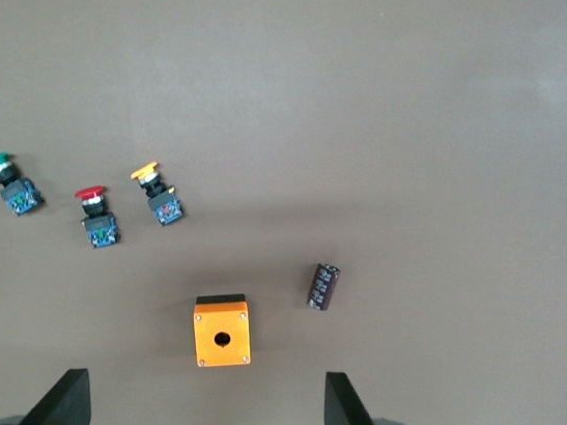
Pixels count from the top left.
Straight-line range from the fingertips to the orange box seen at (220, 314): 36.7 cm.
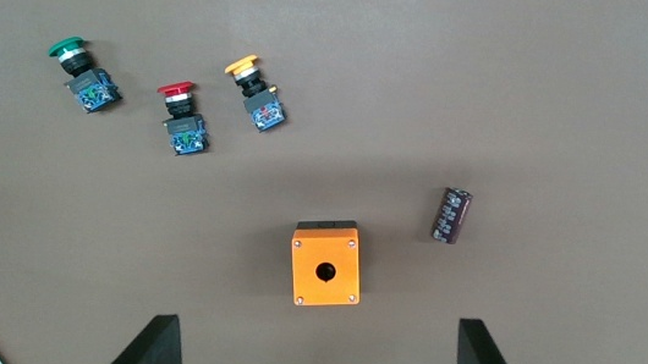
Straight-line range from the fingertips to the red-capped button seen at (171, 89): 41.9 cm.
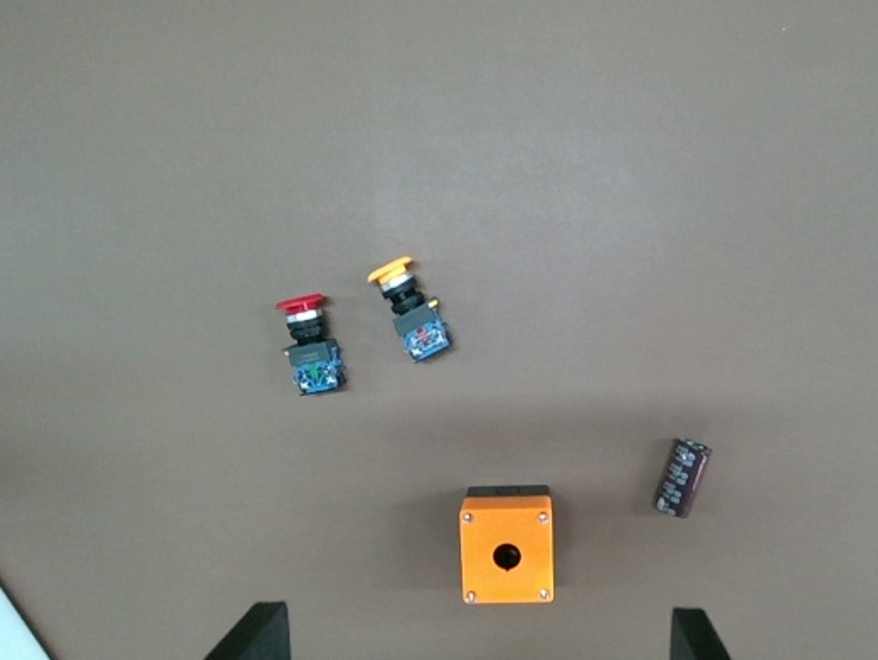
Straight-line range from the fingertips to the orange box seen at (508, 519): 34.6 cm.
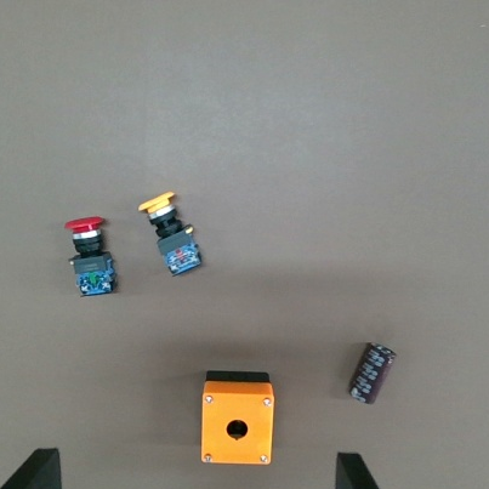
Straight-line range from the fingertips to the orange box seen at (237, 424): 34.0 cm.
